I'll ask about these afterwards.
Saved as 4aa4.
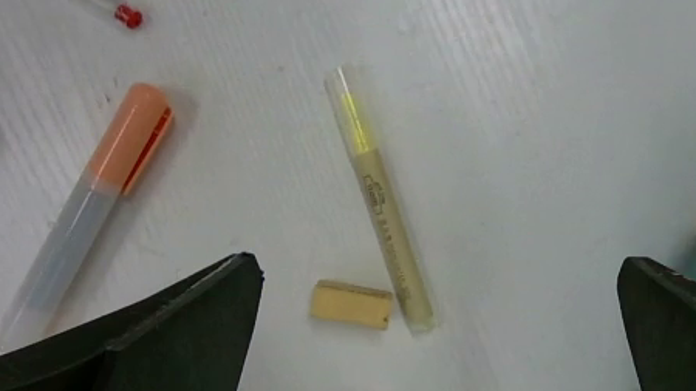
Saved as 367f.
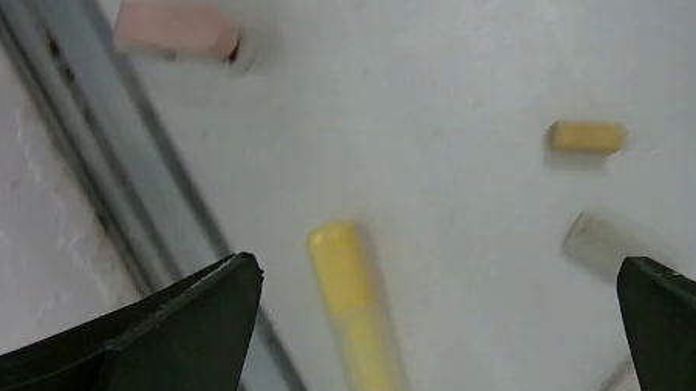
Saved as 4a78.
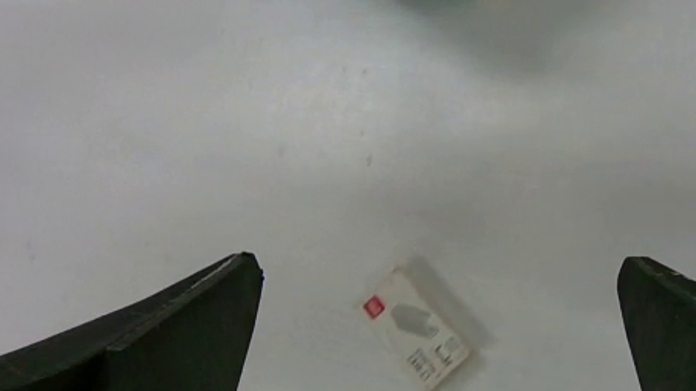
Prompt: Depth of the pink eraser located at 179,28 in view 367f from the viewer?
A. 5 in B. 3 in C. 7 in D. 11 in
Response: D. 11 in

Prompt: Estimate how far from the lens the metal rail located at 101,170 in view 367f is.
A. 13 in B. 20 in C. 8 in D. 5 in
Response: A. 13 in

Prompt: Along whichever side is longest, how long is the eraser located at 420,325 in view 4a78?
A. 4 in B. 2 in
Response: B. 2 in

